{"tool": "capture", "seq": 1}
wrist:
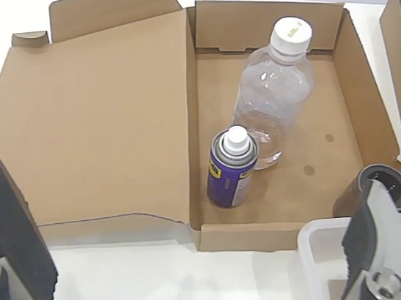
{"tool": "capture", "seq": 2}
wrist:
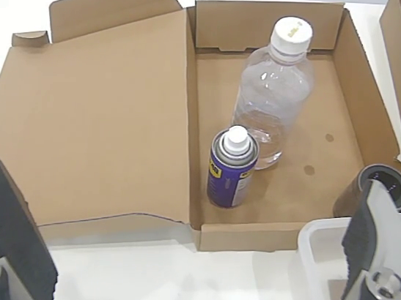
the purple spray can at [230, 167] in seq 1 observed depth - 0.319 m
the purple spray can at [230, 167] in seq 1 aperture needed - 0.041 m
